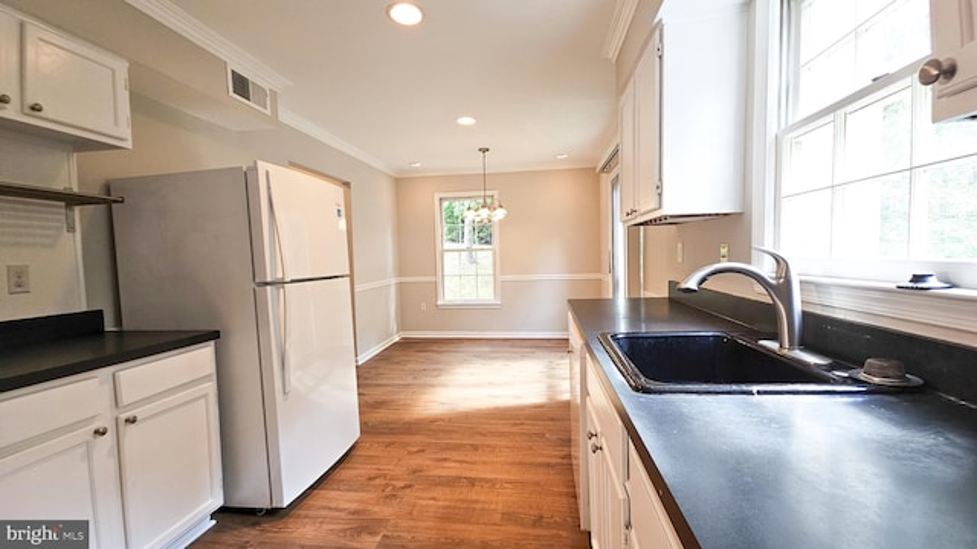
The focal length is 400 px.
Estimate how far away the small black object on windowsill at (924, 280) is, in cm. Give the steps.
Edge pixels: (896, 286), (953, 286)
True size ≈ 12.2 cm
Apparent size = 953 − 896 = 57 px
Depth = focal length × true size / apparent size = 400 × 12.2 / 57 = 85.6 cm
